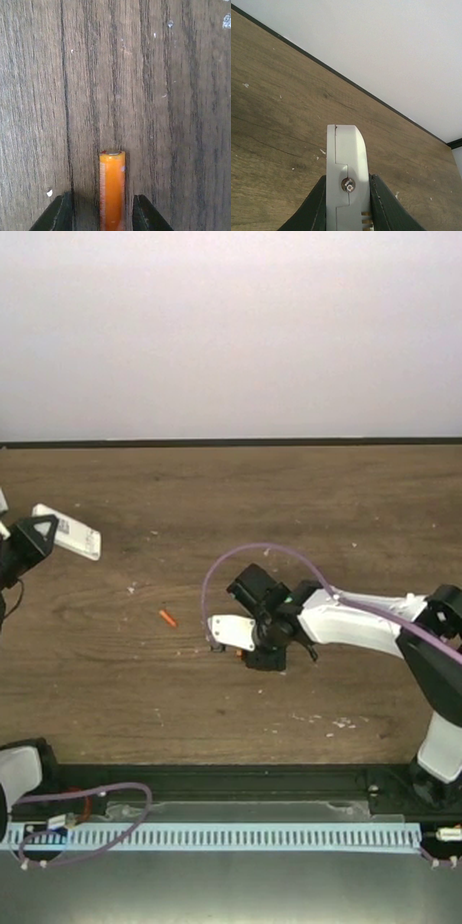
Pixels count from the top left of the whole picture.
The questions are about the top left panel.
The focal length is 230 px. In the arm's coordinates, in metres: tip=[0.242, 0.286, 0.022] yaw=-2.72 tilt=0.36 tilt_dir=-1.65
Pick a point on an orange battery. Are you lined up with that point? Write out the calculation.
Orange battery: pixel (112, 200)
Where the gripper would land: (111, 208)
Gap right in the image ~ 0.000 m
Gap up in the image ~ 0.004 m
Image right, in the arm's axes = (cos(yaw), sin(yaw)) = (cos(-2.72), sin(-2.72)) = (-0.912, -0.409)
Image up, in the arm's axes = (-sin(yaw), cos(yaw)) = (0.409, -0.912)
Move = gap right * image right + gap up * image up = 0.000 * (-0.912, -0.409) + 0.004 * (0.409, -0.912) = (0.002, -0.004) m
New position = tip + move = (0.242, 0.286) + (0.002, -0.004) = (0.244, 0.282) m
Length of the move = sqrt(0.002**2 + (-0.004)**2) = 0.004 m
Lined up (within 0.02 m)? 0.004 < 0.02, so yes
